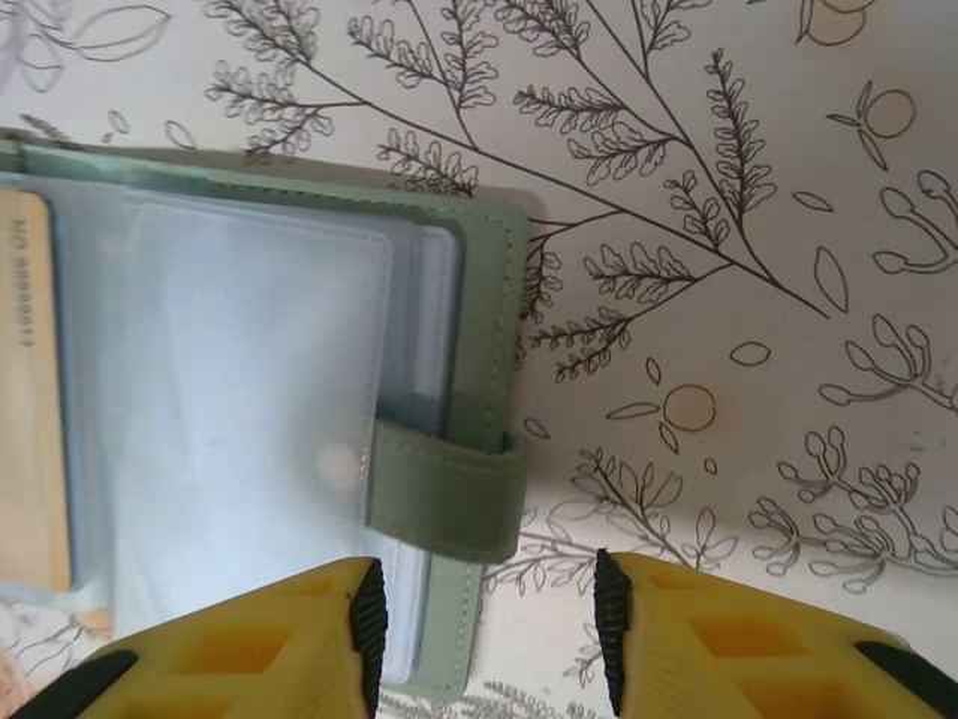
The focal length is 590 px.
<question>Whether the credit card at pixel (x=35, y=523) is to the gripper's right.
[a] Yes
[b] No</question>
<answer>[b] No</answer>
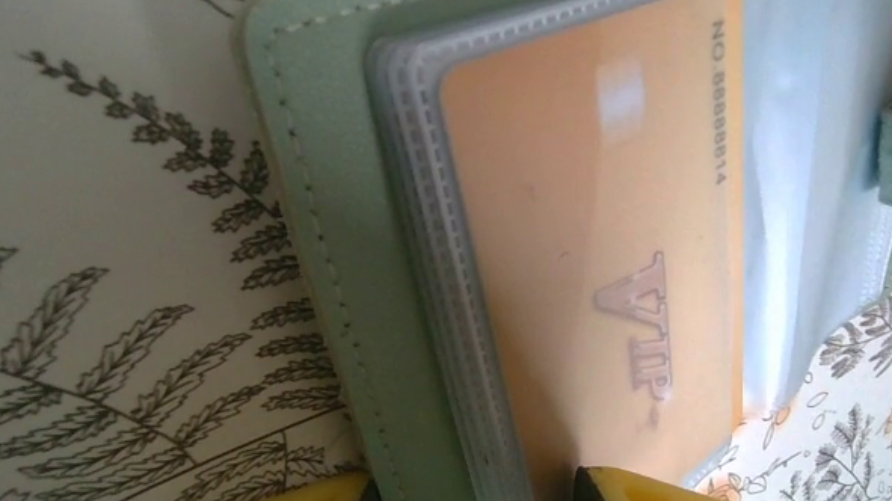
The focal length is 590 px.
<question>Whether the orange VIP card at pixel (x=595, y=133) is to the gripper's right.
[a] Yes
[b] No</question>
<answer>[a] Yes</answer>
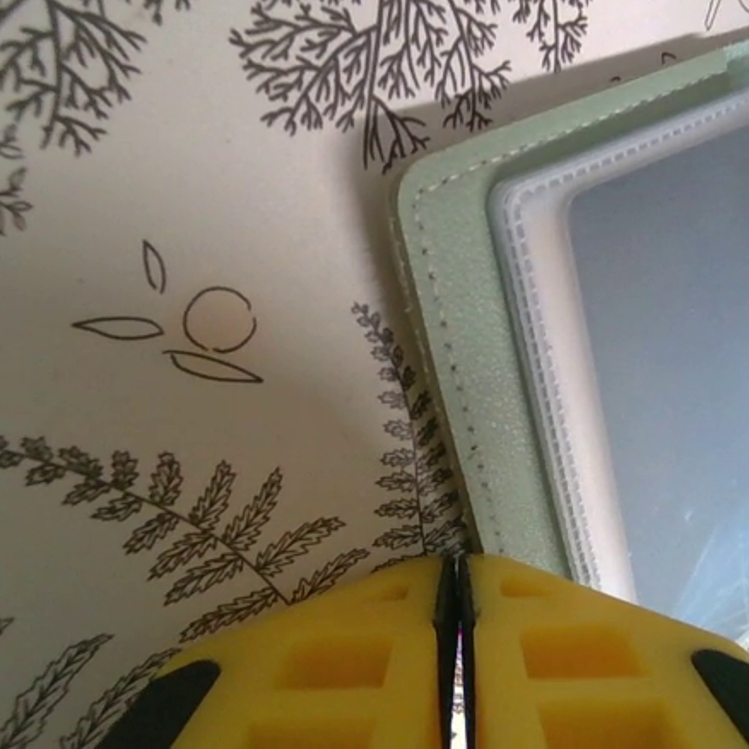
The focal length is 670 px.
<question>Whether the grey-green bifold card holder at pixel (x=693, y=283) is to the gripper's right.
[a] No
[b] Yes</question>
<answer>[b] Yes</answer>
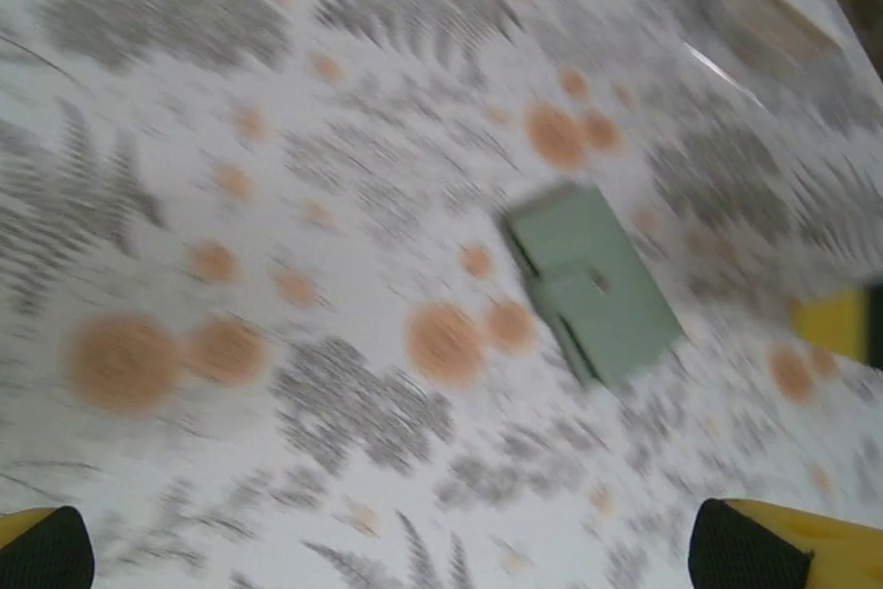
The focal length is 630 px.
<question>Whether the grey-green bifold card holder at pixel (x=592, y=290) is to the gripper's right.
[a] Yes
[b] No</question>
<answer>[a] Yes</answer>
